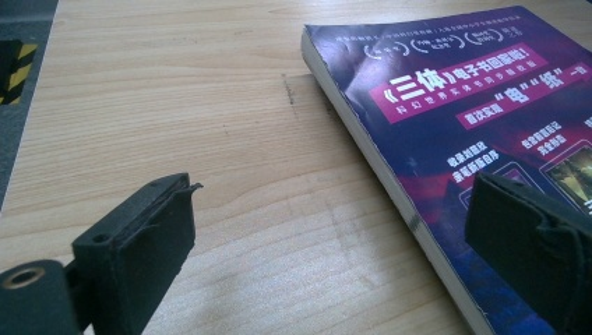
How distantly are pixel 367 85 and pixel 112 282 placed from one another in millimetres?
142

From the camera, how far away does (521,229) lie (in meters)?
0.067

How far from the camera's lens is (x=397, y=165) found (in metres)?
0.132

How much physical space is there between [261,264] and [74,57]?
19.0cm

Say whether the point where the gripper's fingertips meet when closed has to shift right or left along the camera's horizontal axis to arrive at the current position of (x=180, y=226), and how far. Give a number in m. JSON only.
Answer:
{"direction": "left", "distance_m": 0.042}

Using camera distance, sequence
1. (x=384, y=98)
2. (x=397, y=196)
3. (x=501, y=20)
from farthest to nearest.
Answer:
(x=501, y=20)
(x=384, y=98)
(x=397, y=196)

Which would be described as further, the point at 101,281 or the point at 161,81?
the point at 161,81

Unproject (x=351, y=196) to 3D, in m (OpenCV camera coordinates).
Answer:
(0.028, 0.014, 0.155)

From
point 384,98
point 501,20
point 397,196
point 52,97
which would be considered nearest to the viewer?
point 397,196

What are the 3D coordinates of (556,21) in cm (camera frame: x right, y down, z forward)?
(23.7, -13.4, 27.5)

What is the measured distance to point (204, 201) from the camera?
0.148 m

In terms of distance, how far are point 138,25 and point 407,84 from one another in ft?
0.653

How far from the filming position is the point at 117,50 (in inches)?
8.20

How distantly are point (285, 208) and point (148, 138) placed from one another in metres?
0.087

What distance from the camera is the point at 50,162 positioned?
155mm

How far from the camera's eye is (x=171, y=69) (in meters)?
0.201

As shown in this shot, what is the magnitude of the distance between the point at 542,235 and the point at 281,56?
0.627ft

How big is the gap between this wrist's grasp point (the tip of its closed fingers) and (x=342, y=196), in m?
0.044

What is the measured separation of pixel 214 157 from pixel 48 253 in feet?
0.273

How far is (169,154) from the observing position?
0.162 metres

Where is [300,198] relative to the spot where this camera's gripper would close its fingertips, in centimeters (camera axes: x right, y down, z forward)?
(-0.7, 0.8, 3.8)

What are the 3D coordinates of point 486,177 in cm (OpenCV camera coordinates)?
(4.9, 0.3, 7.8)

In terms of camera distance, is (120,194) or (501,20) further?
(501,20)

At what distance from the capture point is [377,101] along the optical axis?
0.154 m

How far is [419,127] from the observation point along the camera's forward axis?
147mm

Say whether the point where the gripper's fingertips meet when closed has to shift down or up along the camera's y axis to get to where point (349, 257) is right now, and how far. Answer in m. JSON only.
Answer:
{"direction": "down", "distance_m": 0.033}

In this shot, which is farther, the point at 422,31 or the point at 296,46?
the point at 296,46
